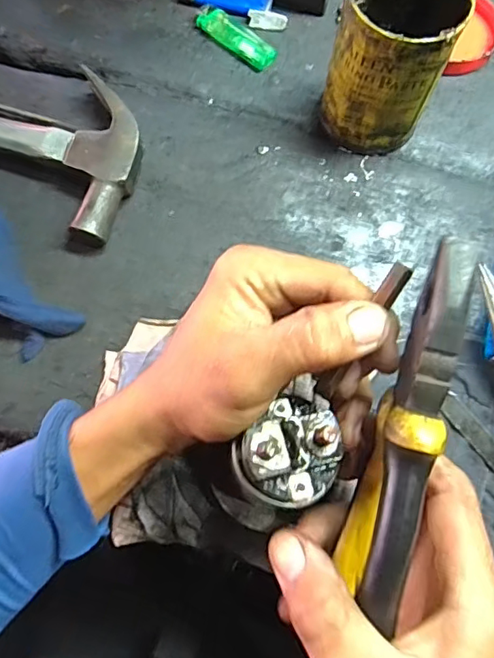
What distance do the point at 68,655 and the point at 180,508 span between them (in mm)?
266

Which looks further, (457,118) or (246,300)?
(457,118)

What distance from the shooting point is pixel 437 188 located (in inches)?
15.14

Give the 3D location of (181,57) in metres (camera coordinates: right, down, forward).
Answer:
(-0.055, -0.227, 0.412)

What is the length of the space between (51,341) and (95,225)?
0.275 feet

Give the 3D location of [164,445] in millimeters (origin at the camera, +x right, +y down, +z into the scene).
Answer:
(-40, 56, 265)

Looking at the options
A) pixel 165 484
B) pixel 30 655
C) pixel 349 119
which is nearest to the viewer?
pixel 165 484

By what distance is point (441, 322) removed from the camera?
19.2cm

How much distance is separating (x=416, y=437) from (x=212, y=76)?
337 mm

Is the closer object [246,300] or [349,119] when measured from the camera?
[246,300]

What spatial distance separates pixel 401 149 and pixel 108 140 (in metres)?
0.223

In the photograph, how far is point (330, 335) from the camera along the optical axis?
0.204 metres

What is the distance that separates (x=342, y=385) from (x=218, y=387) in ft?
0.179

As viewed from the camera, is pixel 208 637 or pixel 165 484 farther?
pixel 208 637

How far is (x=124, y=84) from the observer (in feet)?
1.351

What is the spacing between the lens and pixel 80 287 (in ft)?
1.200

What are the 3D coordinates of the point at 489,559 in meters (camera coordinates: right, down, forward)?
(0.094, 0.088, 0.219)

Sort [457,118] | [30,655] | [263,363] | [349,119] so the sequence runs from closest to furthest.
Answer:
[263,363]
[349,119]
[457,118]
[30,655]

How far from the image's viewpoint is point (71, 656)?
0.483 m

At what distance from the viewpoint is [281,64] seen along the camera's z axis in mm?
410

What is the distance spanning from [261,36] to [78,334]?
0.954ft

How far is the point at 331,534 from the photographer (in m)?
0.266

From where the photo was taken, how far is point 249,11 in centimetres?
41.5
